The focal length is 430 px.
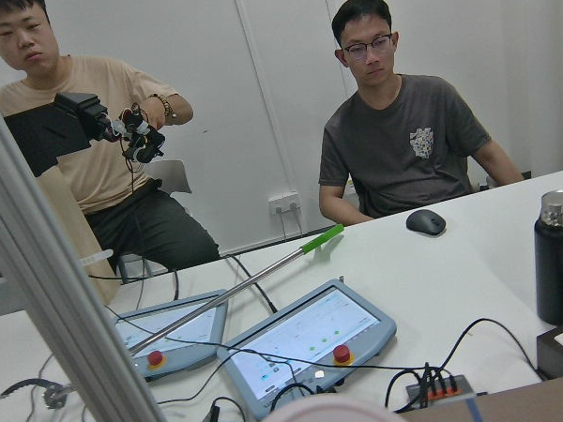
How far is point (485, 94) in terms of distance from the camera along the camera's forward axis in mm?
2292

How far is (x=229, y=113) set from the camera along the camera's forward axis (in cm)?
228.4

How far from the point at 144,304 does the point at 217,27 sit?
58.84 inches

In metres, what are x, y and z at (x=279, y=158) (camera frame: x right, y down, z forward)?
(-0.013, -0.289, 2.397)

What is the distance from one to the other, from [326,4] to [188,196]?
125.0 centimetres

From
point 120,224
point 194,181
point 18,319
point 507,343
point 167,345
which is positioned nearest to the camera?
point 507,343

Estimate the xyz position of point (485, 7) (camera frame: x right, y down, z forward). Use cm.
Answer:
(100.8, -100.4, 210.9)

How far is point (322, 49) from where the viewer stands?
7.122 feet

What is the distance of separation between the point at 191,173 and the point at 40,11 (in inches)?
49.98

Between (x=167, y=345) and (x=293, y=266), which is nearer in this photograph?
(x=167, y=345)

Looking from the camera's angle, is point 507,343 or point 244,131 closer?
point 507,343

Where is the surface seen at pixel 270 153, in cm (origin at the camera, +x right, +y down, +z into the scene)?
(-5.9, -31.8, 238.2)

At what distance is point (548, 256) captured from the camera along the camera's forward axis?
668mm

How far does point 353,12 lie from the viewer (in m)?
1.263

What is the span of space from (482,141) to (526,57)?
2.981 ft

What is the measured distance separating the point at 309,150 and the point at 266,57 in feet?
1.769

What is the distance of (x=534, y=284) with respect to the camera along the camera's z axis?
0.816 metres

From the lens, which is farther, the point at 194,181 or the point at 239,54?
the point at 194,181

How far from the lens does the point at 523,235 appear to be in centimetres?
95.4

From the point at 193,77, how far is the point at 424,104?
127.1cm

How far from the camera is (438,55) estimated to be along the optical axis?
7.235 feet

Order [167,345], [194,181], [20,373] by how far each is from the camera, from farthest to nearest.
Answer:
[194,181]
[20,373]
[167,345]

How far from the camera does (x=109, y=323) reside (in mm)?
473
